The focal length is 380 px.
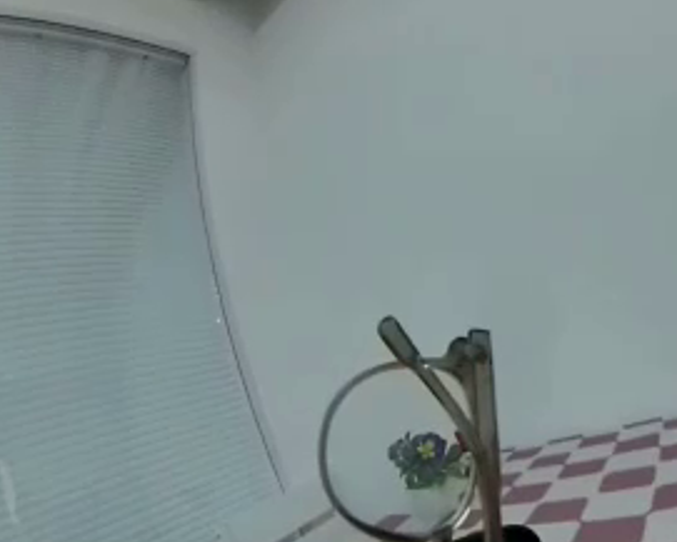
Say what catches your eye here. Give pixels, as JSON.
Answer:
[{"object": "glasses", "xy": [435, 433]}]

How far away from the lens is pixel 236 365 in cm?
108.4

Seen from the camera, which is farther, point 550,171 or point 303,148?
point 303,148

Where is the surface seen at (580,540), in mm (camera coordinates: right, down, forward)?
(241, 287, 275)

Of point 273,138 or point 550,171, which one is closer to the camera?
point 550,171

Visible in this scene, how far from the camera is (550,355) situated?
681 millimetres

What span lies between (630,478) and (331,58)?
4.436ft

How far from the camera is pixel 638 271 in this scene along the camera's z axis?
56.3 cm

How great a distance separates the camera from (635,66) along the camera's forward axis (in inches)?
23.19

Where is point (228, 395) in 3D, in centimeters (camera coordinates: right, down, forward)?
(-30.9, 31.9, 103.5)

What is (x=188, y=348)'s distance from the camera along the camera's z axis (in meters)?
1.042

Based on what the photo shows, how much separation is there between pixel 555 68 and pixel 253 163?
0.987 metres

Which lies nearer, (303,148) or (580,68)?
(580,68)

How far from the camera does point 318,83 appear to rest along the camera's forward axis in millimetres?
1245

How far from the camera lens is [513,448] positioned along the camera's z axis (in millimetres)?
730

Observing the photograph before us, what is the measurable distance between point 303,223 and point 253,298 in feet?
0.864

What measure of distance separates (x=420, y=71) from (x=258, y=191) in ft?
2.099

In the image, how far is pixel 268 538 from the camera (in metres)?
0.831
